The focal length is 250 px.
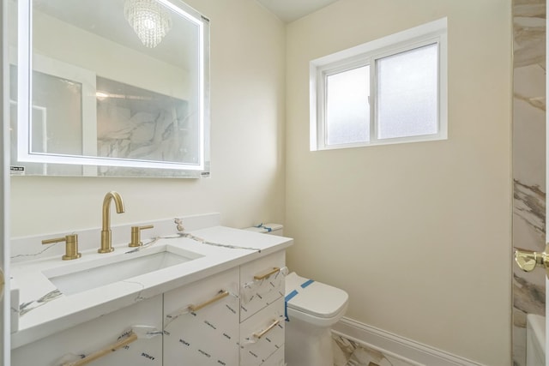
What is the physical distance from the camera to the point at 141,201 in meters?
1.20

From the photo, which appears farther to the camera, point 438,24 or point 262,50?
point 262,50

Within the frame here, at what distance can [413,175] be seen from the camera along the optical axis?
5.02ft

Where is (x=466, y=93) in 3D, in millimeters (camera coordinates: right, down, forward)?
(1073, -504, 1382)

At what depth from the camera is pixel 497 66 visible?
4.25 ft

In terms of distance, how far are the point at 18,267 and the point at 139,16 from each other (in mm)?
1158

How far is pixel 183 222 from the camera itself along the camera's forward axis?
1.34 meters

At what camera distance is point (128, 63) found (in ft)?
3.79

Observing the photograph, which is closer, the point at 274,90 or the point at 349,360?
the point at 349,360

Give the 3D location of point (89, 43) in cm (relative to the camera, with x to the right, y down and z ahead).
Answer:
(-77, -59, 103)

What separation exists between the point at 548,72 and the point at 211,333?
114cm

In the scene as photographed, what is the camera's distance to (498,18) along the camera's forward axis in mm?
1293

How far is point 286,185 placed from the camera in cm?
213

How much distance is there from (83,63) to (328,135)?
163cm

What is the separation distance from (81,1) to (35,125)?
0.56 meters

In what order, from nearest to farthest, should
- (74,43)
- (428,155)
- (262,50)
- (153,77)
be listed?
(74,43) → (153,77) → (428,155) → (262,50)

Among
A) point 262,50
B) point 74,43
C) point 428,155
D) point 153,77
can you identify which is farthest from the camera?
point 262,50

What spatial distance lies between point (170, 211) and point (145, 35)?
2.91 feet

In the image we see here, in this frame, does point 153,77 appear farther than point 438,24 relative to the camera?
No

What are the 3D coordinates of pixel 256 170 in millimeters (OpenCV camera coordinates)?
(-137, -96, 1838)

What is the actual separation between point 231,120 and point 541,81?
1.62 meters

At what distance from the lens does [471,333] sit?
1.37m

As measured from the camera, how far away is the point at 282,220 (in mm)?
2098
